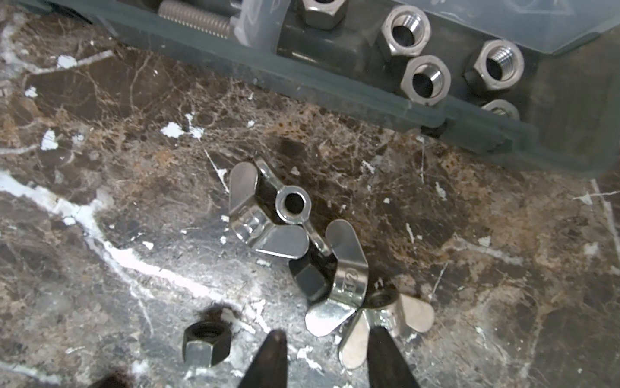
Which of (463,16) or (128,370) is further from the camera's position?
(128,370)

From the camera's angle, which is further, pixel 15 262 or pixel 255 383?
pixel 15 262

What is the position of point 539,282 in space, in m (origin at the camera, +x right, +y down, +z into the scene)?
(0.128, 0.046, 0.156)

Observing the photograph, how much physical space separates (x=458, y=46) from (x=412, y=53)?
32mm

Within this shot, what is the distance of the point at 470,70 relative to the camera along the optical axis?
0.14 m

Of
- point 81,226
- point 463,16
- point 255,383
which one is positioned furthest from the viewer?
point 81,226

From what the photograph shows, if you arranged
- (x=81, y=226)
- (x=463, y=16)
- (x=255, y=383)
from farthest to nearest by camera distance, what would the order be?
(x=81, y=226) → (x=463, y=16) → (x=255, y=383)

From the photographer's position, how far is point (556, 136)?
0.434 feet

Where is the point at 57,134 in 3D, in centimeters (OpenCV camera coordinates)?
(-13.1, -3.0, 15.9)

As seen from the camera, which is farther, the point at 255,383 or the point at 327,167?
the point at 327,167

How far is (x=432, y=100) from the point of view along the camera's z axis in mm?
138

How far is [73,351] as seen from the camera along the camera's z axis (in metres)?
0.16

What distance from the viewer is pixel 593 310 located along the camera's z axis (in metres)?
0.16

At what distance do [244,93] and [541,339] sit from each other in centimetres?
20.6

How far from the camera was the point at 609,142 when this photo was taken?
0.348 ft

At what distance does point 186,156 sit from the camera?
6.21 inches

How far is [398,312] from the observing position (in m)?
0.14

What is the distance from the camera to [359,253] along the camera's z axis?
147mm

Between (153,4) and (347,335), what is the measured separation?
0.18 m

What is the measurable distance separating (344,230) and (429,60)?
0.09 metres

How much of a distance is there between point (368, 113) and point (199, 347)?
12.7 centimetres

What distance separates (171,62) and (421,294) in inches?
6.99

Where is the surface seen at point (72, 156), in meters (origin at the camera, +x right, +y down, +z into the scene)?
(-0.123, -0.019, 0.159)
